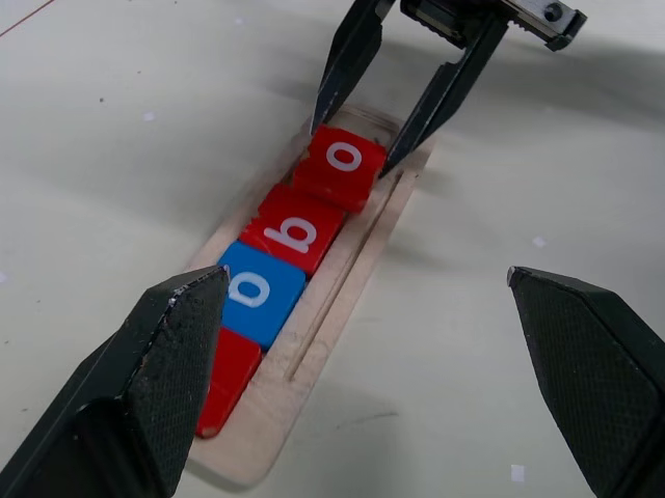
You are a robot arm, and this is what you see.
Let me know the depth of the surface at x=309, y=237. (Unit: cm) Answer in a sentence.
From the lens, the surface at x=309, y=237 is about 15.9 centimeters away.
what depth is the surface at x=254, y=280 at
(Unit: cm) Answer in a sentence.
Seen from the camera, the surface at x=254, y=280 lies at a depth of 14.7 centimeters.
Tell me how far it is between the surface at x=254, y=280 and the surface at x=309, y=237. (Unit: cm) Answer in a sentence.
From the surface at x=254, y=280 to the surface at x=309, y=237 it is 2.8 centimeters.
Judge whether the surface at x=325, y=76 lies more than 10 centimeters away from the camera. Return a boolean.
true
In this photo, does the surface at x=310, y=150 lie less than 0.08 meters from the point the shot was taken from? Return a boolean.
false
